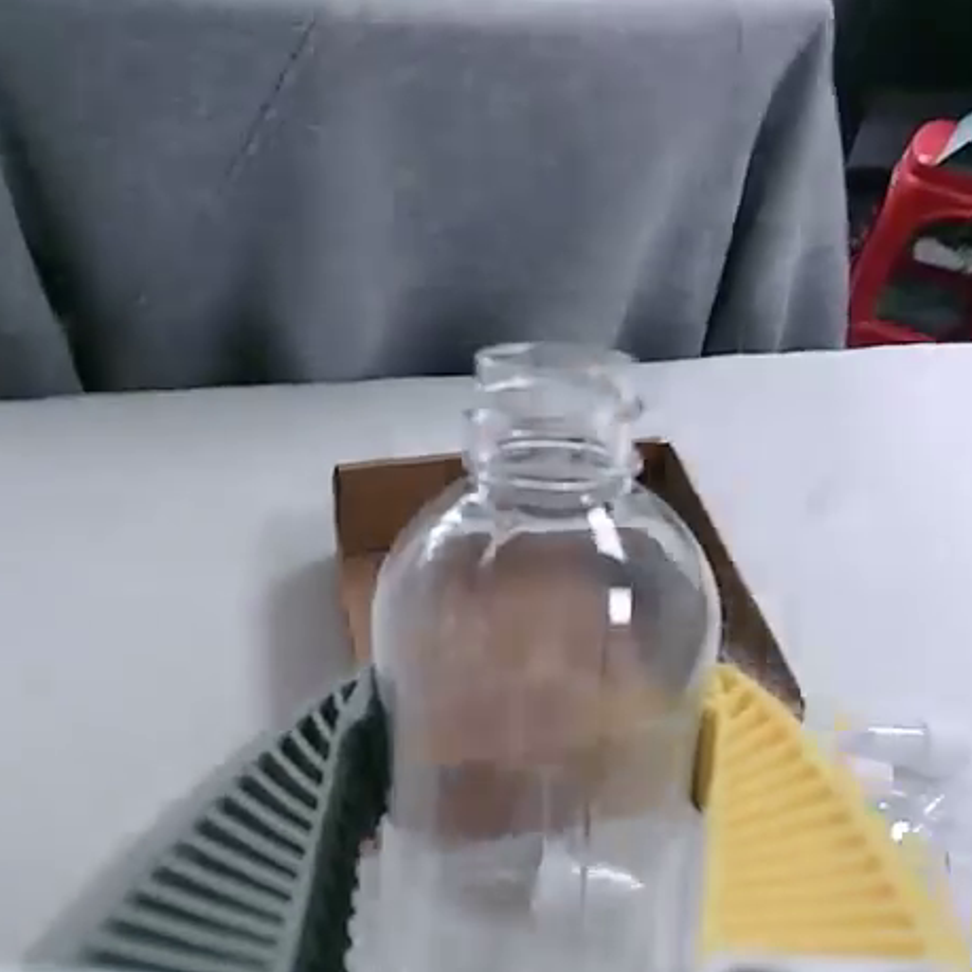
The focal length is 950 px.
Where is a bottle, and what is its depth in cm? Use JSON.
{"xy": [549, 619], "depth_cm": 10.7}
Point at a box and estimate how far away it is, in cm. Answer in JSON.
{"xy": [380, 494], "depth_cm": 40.7}
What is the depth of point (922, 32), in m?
1.47
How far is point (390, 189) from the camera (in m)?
0.47
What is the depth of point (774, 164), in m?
0.53
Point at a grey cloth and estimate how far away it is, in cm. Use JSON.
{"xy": [149, 185], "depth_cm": 45.9}
